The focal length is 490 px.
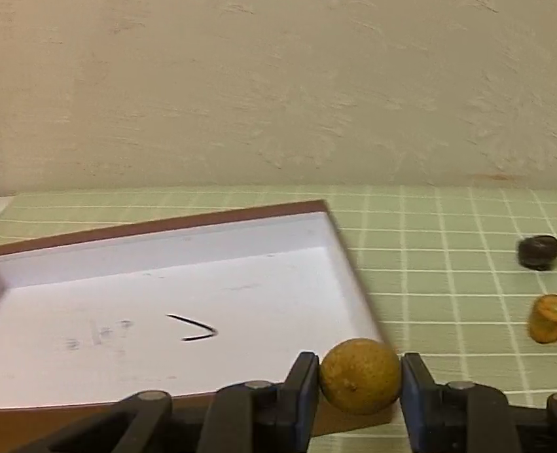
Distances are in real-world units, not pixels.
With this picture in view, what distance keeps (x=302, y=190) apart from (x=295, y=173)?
0.164 feet

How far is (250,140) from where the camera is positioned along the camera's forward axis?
1.837ft

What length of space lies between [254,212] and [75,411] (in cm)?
22.6

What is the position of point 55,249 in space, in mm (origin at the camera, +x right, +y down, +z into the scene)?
(-199, 19, 400)

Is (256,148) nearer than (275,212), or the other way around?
(275,212)

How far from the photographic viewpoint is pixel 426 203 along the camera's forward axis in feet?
1.566

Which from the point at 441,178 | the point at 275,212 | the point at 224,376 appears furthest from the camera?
the point at 441,178

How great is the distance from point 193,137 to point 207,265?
21.6 centimetres

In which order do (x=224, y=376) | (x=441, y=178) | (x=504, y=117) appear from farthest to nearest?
(x=441, y=178) > (x=504, y=117) > (x=224, y=376)

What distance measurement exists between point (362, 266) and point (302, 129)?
211mm

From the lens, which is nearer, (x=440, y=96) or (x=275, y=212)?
(x=275, y=212)

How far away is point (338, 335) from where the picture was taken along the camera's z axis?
31.5 centimetres

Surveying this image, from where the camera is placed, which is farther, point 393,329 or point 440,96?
point 440,96

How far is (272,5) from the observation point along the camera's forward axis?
1.599ft

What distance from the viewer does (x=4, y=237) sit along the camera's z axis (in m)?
0.506

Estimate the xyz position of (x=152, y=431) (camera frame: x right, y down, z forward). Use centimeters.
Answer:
(-2.5, 3.7, 8.3)

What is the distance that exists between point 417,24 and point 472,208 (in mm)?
203

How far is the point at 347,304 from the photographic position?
0.335 m

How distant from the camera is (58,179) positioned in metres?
0.634

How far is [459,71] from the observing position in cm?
47.6

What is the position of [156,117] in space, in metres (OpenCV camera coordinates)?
(-0.151, -0.131, 0.569)

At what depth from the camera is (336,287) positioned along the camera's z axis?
361 mm

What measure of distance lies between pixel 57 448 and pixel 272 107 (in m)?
0.494
